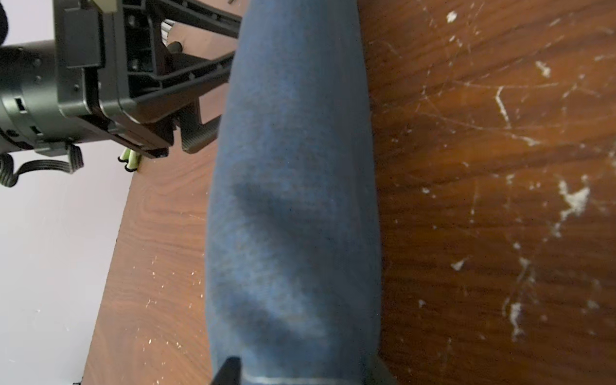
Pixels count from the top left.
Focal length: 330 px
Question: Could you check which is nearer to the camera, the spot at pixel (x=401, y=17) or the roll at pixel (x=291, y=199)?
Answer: The roll at pixel (x=291, y=199)

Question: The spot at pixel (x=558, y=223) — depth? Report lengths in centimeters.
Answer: 10.3 cm

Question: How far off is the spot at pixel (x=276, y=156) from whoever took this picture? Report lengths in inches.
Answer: 4.1 in

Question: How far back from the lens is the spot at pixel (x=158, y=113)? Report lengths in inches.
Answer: 6.7 in

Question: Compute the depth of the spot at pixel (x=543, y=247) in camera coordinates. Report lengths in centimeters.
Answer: 10.5 cm

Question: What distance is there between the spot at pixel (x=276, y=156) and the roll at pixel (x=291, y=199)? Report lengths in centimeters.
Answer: 1.4 cm

